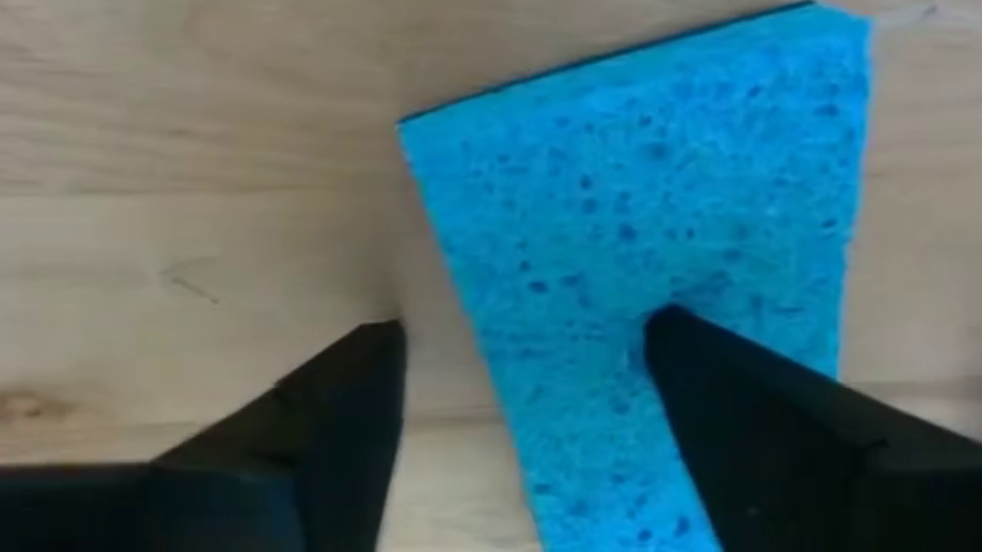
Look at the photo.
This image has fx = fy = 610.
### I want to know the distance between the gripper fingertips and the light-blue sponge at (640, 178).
1.5 inches.

